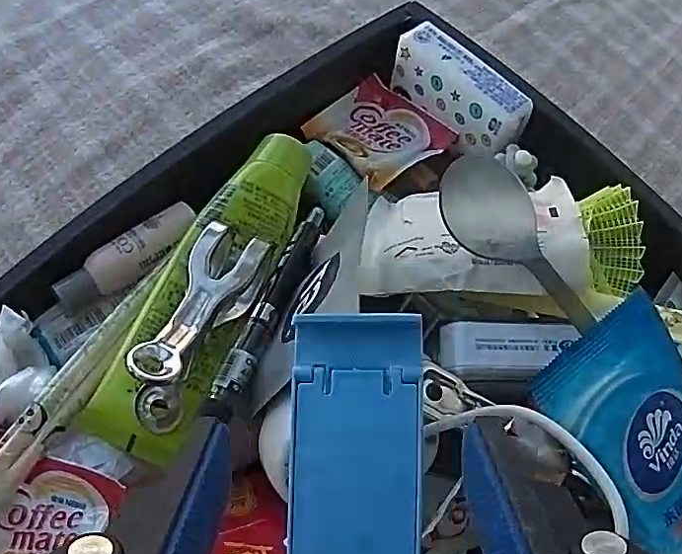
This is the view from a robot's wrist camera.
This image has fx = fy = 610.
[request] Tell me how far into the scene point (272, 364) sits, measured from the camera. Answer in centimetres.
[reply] 21.0
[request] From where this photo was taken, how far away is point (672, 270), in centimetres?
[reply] 27.4
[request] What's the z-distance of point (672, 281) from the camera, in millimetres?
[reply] 273
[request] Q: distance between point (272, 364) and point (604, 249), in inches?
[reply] 5.4
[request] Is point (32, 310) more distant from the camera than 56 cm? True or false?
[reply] False.
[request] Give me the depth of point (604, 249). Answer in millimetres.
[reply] 228
